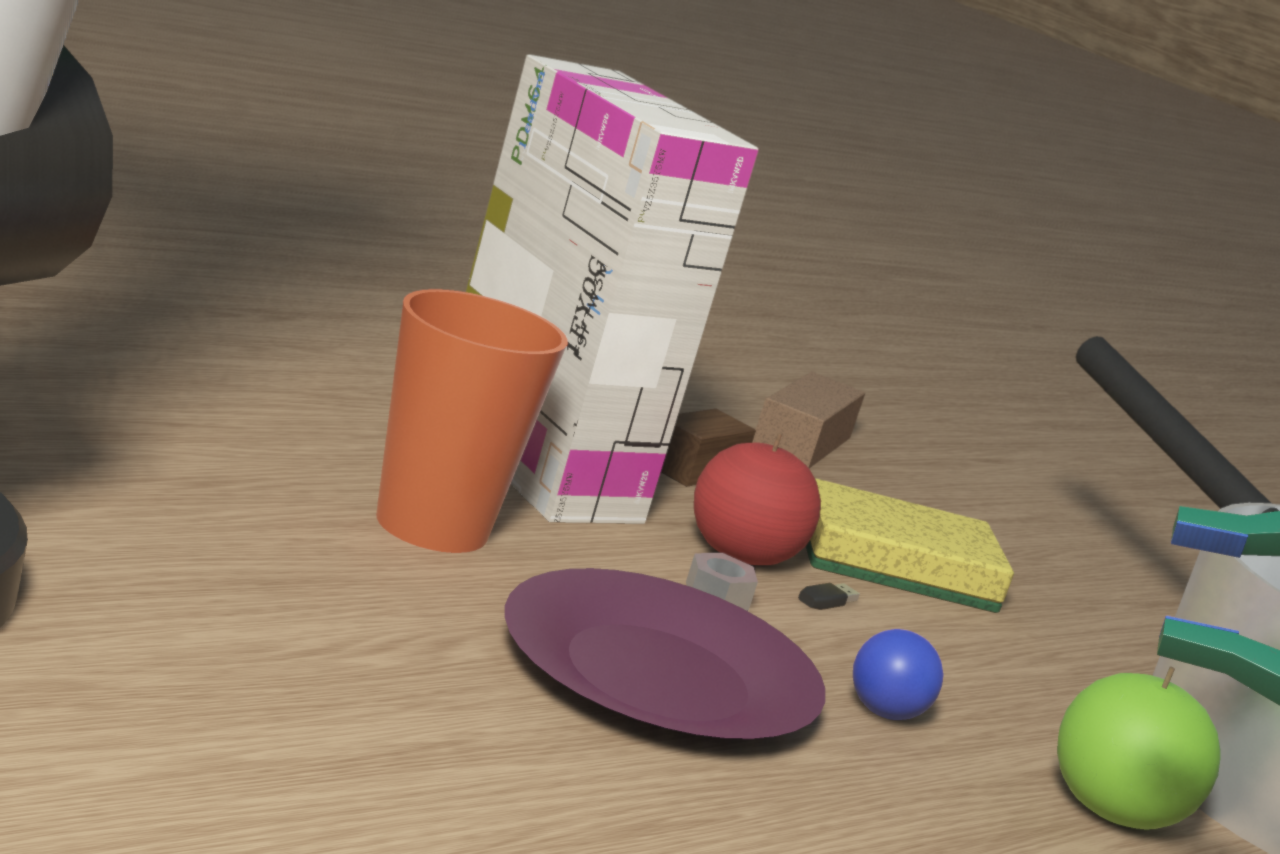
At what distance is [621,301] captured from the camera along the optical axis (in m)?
0.95

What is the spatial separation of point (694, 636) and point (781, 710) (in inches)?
3.04

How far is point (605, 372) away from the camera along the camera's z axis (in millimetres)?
970

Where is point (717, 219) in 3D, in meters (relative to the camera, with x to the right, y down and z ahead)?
(0.040, -0.108, 0.965)

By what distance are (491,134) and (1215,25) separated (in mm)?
3533

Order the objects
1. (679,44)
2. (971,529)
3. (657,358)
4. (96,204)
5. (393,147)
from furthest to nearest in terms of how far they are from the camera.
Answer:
(679,44)
(393,147)
(971,529)
(657,358)
(96,204)

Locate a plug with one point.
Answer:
[827,595]

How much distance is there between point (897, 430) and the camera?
4.356 ft

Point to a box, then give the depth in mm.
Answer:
(810, 417), 1182 mm

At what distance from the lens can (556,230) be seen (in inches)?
39.37

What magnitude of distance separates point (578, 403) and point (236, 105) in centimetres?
84.9

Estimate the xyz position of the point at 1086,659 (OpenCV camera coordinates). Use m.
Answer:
(0.246, 0.128, 1.025)

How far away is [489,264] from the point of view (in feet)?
3.47

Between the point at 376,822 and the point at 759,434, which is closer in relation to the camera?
the point at 376,822

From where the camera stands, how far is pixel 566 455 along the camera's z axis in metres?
0.98

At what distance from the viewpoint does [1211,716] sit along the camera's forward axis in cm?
88.5

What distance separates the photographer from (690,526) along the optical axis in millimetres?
1046

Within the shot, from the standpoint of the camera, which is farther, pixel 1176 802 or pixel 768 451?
pixel 768 451

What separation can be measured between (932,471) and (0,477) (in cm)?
63.6
